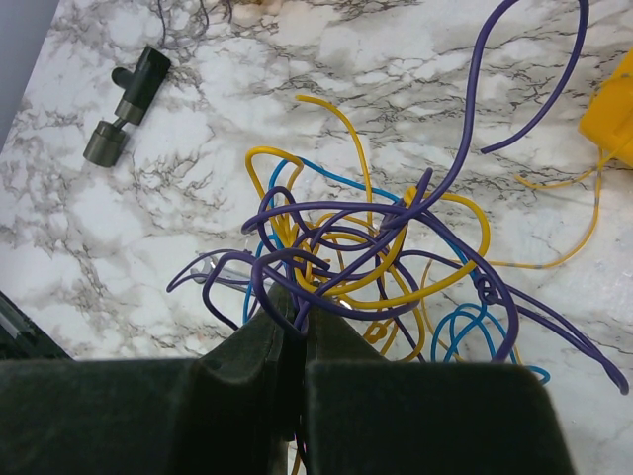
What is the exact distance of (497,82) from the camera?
0.23 metres

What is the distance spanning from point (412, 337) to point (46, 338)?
39.2 cm

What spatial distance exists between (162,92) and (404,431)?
1.409 feet

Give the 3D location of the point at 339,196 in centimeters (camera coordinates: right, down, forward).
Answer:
(1.4, -3.0, 27.1)

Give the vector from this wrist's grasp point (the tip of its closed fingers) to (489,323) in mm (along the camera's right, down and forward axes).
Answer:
(99, 26, 62)

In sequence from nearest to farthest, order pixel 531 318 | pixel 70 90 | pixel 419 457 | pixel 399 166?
pixel 419 457 < pixel 531 318 < pixel 399 166 < pixel 70 90

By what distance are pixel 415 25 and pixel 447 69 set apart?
0.149ft

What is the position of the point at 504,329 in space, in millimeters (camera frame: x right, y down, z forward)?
(100, 48, 207)

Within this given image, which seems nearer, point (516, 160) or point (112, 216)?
point (516, 160)

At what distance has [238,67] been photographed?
34.5 centimetres

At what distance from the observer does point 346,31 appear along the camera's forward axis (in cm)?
29.5

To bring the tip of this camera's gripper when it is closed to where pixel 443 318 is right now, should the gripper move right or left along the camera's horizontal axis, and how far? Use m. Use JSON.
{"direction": "right", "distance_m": 0.078}

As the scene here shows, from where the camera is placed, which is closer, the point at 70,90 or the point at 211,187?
the point at 211,187

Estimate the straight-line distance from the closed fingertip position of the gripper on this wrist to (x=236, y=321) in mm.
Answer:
159

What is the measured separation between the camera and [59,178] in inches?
17.94

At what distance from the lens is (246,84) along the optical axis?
1.102 ft

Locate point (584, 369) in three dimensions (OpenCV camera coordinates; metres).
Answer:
(0.129, 0.064, 0.188)

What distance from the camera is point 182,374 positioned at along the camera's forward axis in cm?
3.3

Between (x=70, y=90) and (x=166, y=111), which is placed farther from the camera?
(x=70, y=90)

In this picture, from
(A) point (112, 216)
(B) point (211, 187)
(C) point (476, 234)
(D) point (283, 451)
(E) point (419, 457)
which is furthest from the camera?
(A) point (112, 216)

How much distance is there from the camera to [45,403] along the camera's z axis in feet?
0.10

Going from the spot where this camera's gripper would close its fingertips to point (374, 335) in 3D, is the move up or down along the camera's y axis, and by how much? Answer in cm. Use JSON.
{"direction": "down", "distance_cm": 3.9}

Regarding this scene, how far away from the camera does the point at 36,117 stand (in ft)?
1.69

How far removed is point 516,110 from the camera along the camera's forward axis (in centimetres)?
22.6

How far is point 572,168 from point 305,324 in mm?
185

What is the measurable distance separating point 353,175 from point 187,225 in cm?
15.8

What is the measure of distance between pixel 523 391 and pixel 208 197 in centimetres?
32.4
